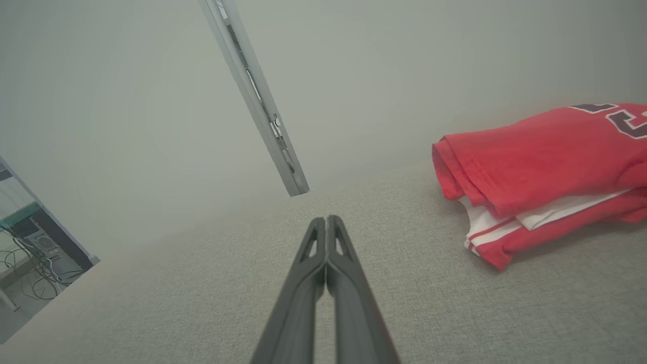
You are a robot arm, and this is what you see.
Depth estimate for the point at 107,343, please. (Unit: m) 0.304 m
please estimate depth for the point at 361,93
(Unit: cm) 65.9 cm
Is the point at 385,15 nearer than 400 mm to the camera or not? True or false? False
